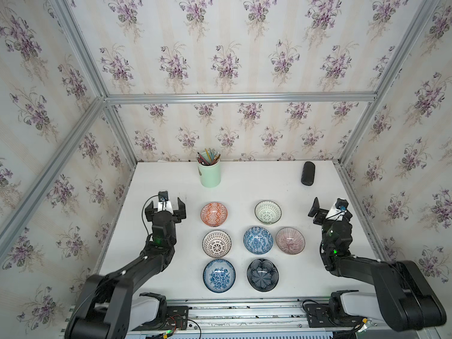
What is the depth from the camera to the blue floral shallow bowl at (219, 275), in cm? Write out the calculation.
Physical span ≈ 11.9 cm
Edges: (207, 287), (231, 263)
Apparent span = √((231 − 207)² + (287 − 263)²) = 34 px
Focal length ≈ 220 px
Depth = focal length × physical span / apparent span = 220 × 11.9 / 34 = 77.0 cm
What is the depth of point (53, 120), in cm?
71.5
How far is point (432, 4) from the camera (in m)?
0.712
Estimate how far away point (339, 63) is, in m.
0.890
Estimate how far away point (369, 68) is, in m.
0.902
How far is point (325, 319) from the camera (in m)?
0.739
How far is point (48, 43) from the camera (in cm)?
68.0
